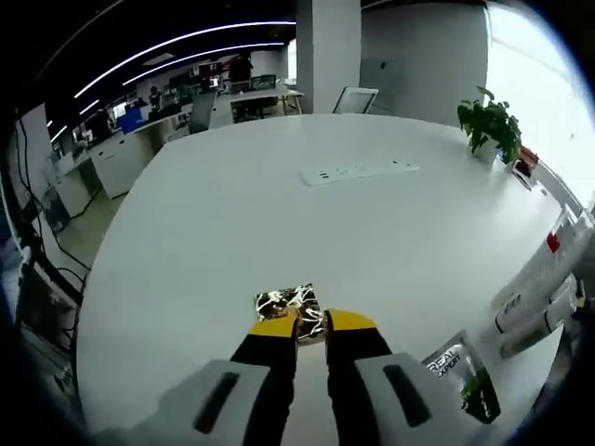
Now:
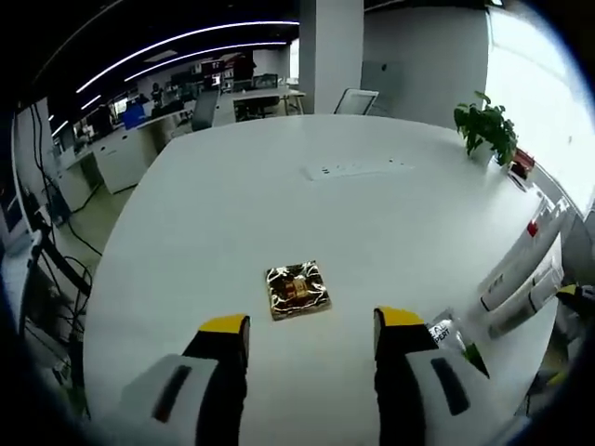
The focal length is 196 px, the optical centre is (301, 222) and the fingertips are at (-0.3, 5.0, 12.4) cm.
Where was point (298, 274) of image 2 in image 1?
[291, 299]
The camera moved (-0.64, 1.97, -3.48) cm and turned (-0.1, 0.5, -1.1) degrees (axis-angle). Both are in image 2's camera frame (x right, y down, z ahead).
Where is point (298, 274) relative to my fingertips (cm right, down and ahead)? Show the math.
Match in image 1: (291, 299)
Lens distortion: too large to triangulate
Depth ≈ 22.5 cm
Right of the camera = (x - centre x) * depth / focal length = (298 - 301) * 22.5 / 196 = -0.3 cm
Down from the camera = (y - centre y) * depth / focal length = (274 - 222) * 22.5 / 196 = 6.0 cm
Offset = (right, down, depth) - fingertips = (-0.3, 6.0, 22.5) - (-0.3, 5.0, 12.4) = (0.0, 1.0, 10.1) cm
Between the fingers? no
